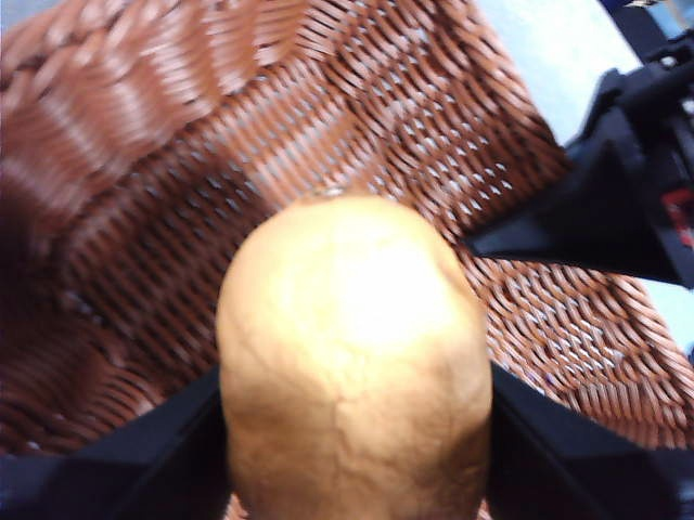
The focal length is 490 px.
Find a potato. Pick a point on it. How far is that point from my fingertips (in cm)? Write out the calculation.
Where the fingertips would meet: at (354, 360), depth ≈ 13.3 cm
Potato: at (352, 359), depth ≈ 8.8 cm
Ahead = object depth − fingertip depth = 8.8 − 13.3 = -4.5 cm
Right of the fingertips ≈ 0.0 cm
Down from the fingertips ≈ -0.9 cm
Total distance = √(ahead² + right² + down²) = √((-4.5)² + 0.0² + (-0.9)²) = 4.6 cm
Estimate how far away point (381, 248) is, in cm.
9.5
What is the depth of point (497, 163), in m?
0.248
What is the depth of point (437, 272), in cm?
9.8
